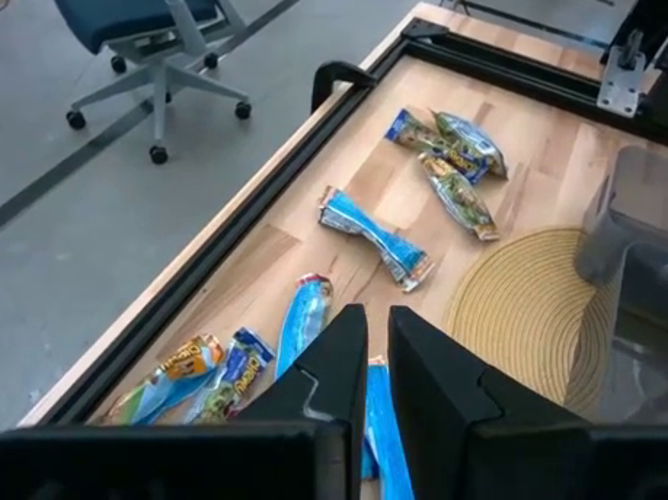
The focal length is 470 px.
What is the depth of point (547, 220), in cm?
52.4
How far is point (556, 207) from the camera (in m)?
0.539
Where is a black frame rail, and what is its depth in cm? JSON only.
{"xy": [428, 42], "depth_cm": 70.9}
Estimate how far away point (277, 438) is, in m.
0.034
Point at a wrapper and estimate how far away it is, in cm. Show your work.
Pixel: (409, 265)
Endpoints: (323, 198), (423, 278)
Apparent size = √((423 - 323)² + (278 - 198)²) = 128 px
True size ≈ 13.0 cm
Distance = focal length · true size / apparent size = 470 · 13.0 / 128 = 47.7 cm
